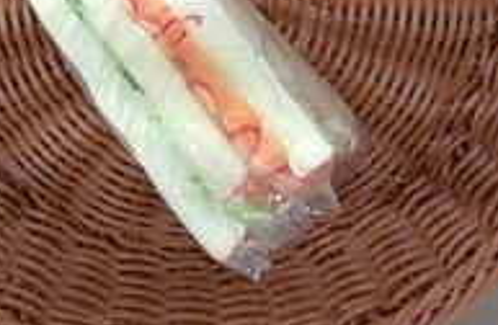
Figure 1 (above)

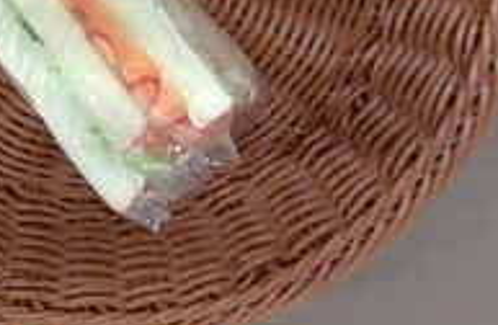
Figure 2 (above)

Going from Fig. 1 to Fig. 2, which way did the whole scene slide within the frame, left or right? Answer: left
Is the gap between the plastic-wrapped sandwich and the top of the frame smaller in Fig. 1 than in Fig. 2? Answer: no
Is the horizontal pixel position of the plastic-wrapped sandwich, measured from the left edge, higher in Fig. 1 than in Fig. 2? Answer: yes
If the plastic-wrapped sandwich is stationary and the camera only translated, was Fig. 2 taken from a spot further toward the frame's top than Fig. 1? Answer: no
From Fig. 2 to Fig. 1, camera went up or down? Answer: up
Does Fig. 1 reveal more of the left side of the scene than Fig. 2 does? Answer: yes
